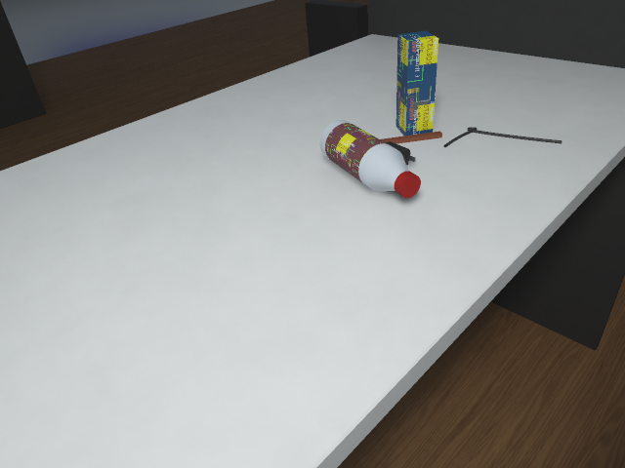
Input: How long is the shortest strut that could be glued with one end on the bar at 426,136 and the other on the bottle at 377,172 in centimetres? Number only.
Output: 2.8
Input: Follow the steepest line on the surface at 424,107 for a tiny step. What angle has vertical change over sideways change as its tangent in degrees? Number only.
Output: 90
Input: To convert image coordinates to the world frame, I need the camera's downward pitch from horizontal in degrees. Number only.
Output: 35
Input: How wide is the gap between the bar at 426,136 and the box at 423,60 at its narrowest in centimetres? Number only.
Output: 0.6
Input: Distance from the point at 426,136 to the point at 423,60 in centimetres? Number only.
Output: 11.1
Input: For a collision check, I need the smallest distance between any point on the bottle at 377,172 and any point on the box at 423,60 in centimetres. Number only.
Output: 8.9
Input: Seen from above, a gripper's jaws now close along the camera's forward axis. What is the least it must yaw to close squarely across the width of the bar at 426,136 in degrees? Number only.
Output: 8
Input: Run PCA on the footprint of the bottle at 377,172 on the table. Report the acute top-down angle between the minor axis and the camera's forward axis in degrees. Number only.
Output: 61
